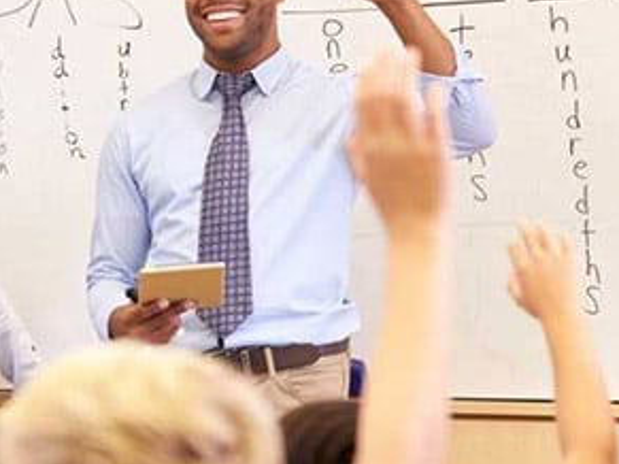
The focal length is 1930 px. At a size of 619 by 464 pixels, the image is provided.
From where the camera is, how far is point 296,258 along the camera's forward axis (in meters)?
3.50

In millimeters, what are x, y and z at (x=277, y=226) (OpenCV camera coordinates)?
(-58, -10, 3494)

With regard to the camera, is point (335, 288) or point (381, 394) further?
point (335, 288)

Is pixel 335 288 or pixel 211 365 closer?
pixel 211 365

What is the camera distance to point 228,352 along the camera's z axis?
3.46 metres

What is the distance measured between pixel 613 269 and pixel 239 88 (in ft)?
2.56

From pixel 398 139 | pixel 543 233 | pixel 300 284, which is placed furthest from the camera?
pixel 300 284

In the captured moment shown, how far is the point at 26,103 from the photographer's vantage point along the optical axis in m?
3.83

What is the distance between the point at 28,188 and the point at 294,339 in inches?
27.9

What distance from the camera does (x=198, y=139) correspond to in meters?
3.56

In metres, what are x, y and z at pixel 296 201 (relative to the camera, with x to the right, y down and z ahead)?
(-0.02, -0.06, 3.51)

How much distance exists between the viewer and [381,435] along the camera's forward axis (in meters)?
1.18

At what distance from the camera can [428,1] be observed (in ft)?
12.2

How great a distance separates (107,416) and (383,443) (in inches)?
6.8

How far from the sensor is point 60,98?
382 centimetres

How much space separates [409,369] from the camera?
1.18 metres

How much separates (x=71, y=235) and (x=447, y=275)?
2685mm

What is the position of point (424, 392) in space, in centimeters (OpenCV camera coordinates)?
(7, 10, 119)

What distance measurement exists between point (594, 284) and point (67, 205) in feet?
3.39

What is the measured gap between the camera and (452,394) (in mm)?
3696

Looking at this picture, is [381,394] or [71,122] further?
[71,122]

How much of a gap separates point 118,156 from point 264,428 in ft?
8.14

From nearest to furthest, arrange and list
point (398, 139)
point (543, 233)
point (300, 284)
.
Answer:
1. point (398, 139)
2. point (543, 233)
3. point (300, 284)
